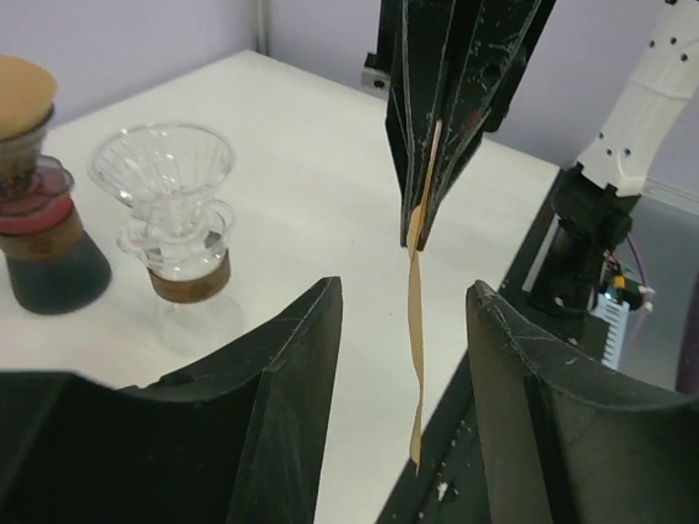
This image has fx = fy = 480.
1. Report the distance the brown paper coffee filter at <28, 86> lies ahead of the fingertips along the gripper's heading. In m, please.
0.256 metres
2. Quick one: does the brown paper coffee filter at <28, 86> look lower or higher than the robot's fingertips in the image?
higher
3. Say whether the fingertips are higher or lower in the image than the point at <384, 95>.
lower
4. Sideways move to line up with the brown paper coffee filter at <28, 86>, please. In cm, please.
30.6 centimetres to the left
